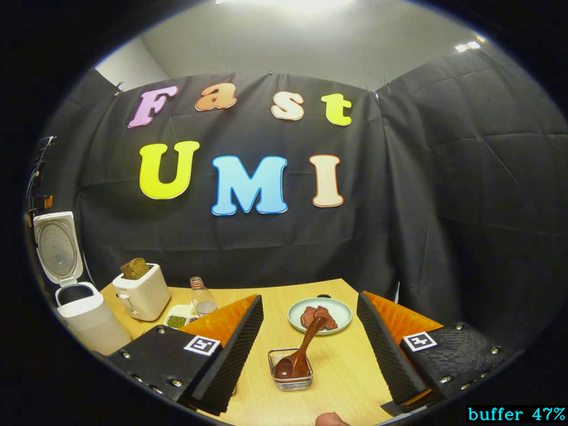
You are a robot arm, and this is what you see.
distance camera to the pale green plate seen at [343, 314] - 0.485 metres
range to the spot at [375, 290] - 0.813 metres
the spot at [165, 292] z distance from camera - 0.568 metres
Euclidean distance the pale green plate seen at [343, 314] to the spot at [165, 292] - 0.643 metres
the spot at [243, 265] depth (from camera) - 0.864 metres
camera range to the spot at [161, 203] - 0.796 metres
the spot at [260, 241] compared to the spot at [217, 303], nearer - the spot at [217, 303]
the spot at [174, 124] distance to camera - 0.783 metres
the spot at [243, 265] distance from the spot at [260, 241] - 0.153 metres
